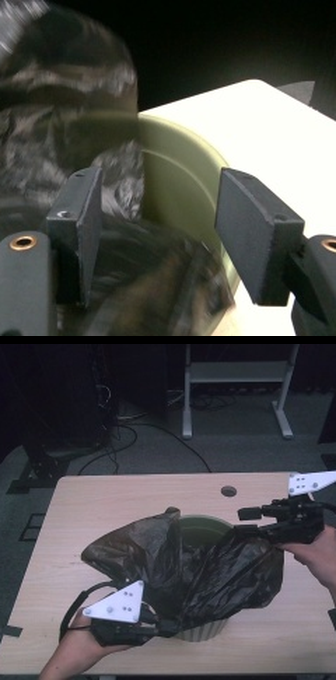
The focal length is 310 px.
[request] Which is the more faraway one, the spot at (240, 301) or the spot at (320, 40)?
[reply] the spot at (320, 40)
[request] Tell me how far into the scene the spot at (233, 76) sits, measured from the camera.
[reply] 4.8 feet
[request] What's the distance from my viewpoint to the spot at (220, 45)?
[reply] 4.4 feet
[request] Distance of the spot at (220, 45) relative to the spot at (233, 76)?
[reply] 0.6 feet
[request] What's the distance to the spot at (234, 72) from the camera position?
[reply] 4.7 feet
